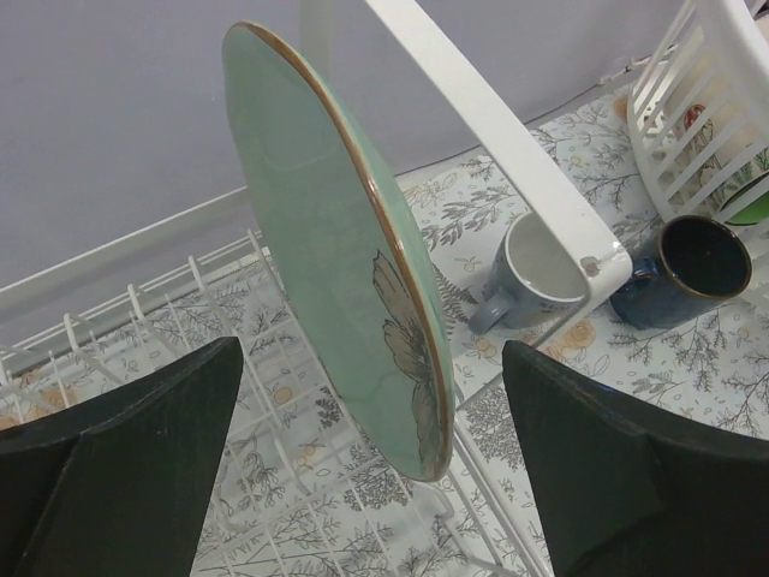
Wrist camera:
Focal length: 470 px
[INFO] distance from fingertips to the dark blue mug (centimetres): 30.8
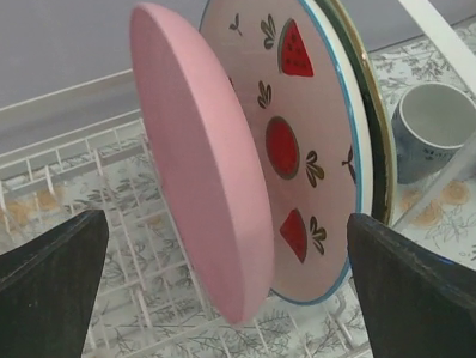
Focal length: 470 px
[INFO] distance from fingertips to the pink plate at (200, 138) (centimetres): 6.4
